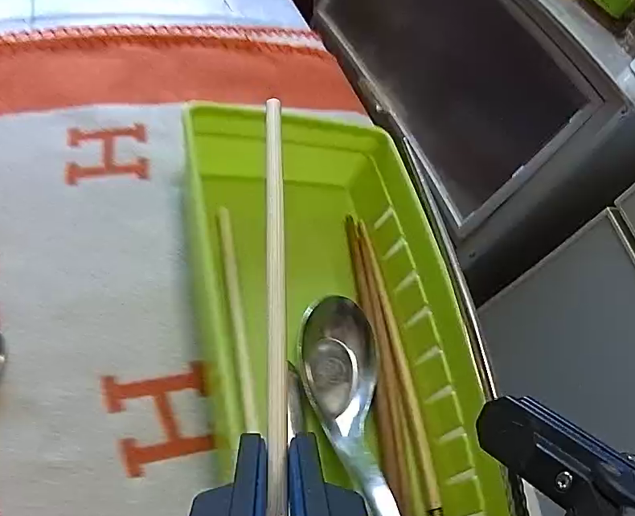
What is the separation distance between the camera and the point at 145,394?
192mm

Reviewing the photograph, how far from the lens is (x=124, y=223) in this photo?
234 mm

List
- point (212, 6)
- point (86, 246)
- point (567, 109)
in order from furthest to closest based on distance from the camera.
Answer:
1. point (567, 109)
2. point (212, 6)
3. point (86, 246)

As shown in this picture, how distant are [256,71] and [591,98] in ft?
1.296

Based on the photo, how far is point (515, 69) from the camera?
1.913ft

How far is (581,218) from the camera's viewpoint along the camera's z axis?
58.9cm

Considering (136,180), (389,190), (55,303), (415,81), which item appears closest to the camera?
(55,303)

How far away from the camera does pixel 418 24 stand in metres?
0.713

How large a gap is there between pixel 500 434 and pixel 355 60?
0.802 m

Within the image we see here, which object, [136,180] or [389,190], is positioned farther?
[389,190]

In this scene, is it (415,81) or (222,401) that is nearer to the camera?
(222,401)

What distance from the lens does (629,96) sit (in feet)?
1.468

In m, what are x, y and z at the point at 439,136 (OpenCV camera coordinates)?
(0.183, -0.185, 0.713)

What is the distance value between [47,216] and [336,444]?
0.175m

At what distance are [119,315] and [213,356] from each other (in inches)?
2.31

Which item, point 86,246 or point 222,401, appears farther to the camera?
point 86,246

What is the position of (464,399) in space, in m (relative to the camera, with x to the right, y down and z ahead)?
(0.068, 0.062, 0.211)

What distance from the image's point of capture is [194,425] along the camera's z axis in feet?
0.636

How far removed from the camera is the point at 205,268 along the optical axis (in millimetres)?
183

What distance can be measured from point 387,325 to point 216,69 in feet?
0.702

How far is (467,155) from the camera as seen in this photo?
0.675 metres

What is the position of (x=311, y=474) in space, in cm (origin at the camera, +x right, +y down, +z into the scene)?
(-0.1, 4.8, 10.3)

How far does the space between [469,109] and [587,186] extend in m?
0.198
